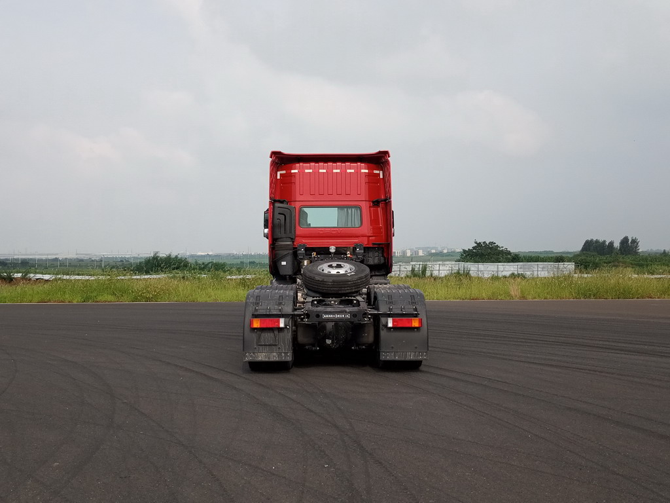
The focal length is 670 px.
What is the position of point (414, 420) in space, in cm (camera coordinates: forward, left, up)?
(609, -72, -153)

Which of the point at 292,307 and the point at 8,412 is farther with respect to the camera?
the point at 292,307

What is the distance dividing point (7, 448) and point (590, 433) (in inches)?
185

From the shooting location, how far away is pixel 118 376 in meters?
8.30

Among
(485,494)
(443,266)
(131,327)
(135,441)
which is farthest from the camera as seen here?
(443,266)

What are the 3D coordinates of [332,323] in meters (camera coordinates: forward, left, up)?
(8.95, 0.03, -0.95)

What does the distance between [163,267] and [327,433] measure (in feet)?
128

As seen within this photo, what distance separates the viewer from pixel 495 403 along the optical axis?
6809mm

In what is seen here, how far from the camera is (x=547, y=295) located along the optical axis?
2320 cm

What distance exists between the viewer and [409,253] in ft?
161

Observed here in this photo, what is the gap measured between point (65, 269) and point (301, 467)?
148 feet

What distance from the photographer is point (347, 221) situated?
11.2m

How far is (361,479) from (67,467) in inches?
81.9

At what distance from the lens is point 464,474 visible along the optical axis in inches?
180

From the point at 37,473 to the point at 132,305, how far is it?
16484 millimetres

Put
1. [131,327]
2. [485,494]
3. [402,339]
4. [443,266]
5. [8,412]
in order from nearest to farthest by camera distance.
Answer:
[485,494], [8,412], [402,339], [131,327], [443,266]

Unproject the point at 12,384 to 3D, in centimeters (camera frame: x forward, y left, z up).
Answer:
(783, 376, -155)

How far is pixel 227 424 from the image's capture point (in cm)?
597

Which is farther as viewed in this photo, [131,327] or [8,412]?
[131,327]

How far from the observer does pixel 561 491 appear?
4281 mm

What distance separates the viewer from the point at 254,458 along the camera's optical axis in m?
4.95

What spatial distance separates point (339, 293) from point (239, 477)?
4925 millimetres
